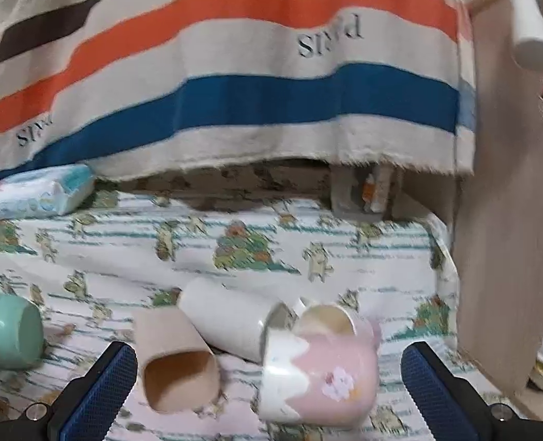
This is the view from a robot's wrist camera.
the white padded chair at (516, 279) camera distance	not in this picture
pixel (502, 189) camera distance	31.5 centimeters
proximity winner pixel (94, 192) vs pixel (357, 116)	pixel (357, 116)
